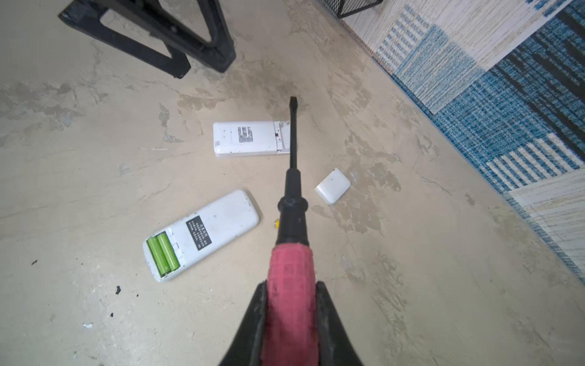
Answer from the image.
1. Give me the width of the object at (218, 221), please. Answer in centimeters. Answer in a sentence.
For the object at (218, 221), the width is 5.3 centimetres.
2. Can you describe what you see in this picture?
Two white remotes lie on a worn, patchy floor, one with green batteries showing in its open compartment, beside a small white piece, with a red and black tool reaching in from the bottom and a blue and white woven rug at the upper right.
